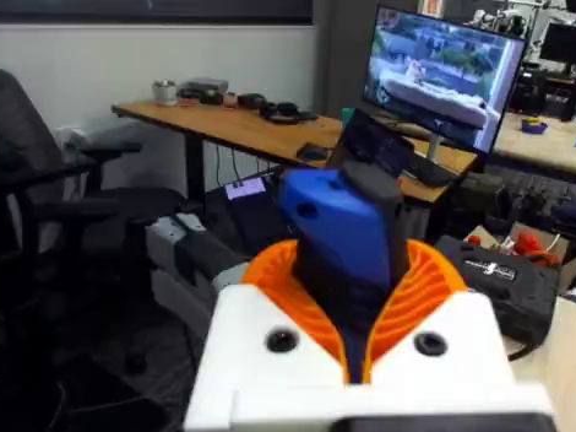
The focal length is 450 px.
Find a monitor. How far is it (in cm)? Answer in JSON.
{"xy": [443, 65], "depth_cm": 154.3}
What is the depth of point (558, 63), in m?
5.321
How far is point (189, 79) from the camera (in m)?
2.637
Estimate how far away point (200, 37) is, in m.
2.623
